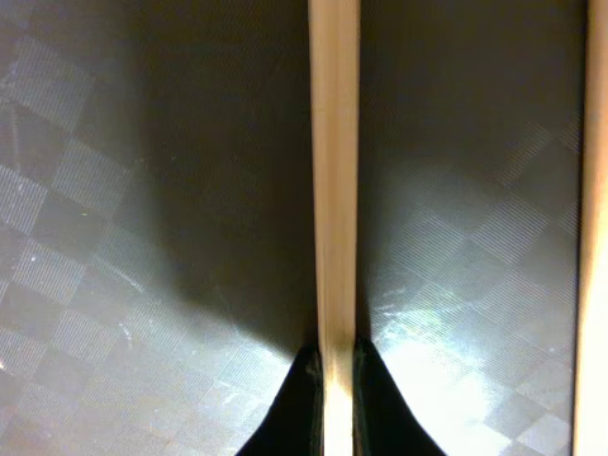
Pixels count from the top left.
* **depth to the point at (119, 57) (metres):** 0.076
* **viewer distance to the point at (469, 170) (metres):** 0.080
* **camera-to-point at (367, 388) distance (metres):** 0.074
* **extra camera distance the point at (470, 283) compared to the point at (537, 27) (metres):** 0.021
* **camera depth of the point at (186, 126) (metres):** 0.080
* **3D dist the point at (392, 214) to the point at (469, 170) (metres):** 0.018
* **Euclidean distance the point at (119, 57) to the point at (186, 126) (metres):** 0.016
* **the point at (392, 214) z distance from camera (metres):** 0.084
